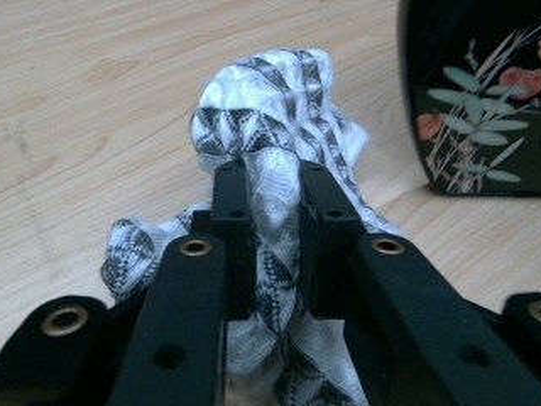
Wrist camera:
Can you estimate how far the bunched patterned cloth at [274, 102] is from the spot at [122, 376], in centimetres? Return JSON. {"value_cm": 9}
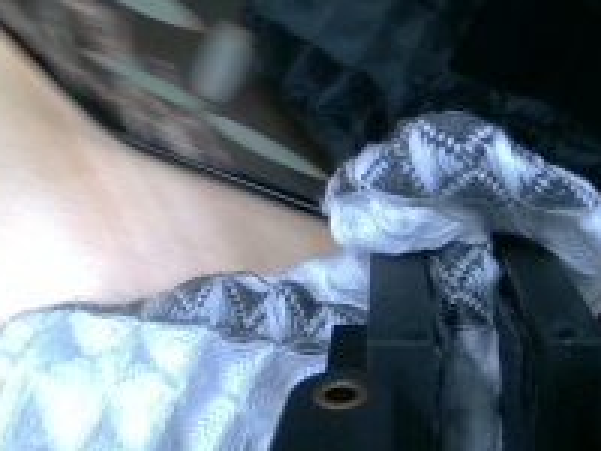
Can you estimate how far the cloth at [139, 362] is from the spot at [470, 401], in centimetres? Return JSON. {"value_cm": 5}
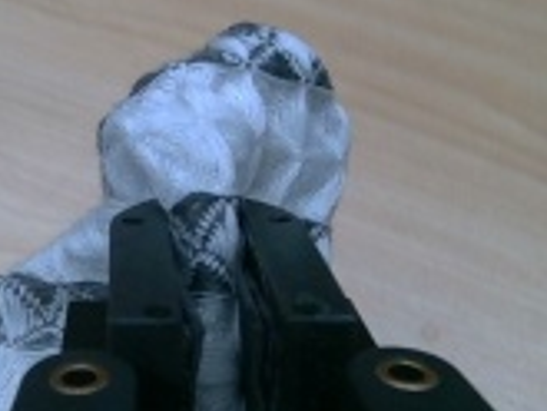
Can you estimate how far the cloth at [237, 124] is from the spot at [326, 352], in centimetres? Return JSON. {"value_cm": 5}
